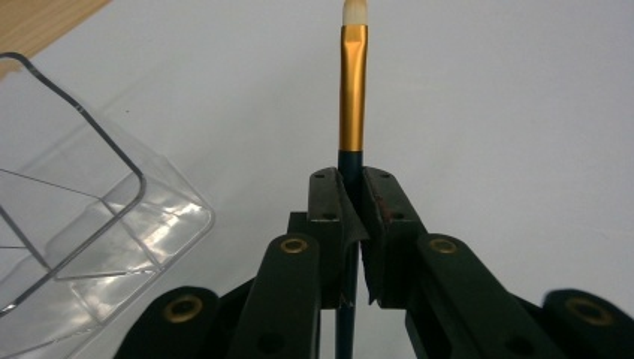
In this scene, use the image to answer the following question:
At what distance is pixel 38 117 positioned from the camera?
8.04 inches

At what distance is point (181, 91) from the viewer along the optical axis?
0.697 ft

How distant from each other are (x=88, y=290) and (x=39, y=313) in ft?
0.088

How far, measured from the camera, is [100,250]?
0.609ft

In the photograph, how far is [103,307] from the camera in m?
0.178

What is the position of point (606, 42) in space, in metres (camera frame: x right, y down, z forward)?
(0.206, -0.098, 0.230)

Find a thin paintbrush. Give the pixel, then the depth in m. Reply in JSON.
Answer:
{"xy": [353, 96], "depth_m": 0.096}

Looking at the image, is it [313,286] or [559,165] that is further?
[559,165]

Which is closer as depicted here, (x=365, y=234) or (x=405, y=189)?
(x=365, y=234)

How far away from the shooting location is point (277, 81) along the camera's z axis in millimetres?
216

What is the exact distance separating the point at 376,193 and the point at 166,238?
146mm

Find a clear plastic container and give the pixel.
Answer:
(90,208)

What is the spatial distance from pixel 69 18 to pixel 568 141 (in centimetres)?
37.0

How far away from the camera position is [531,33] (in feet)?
0.756

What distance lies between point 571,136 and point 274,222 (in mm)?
202

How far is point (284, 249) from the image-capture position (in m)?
0.072

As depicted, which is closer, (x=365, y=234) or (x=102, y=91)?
(x=365, y=234)

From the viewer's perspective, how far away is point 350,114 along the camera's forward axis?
0.098 meters

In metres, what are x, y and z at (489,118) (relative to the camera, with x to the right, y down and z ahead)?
(0.114, -0.040, 0.214)
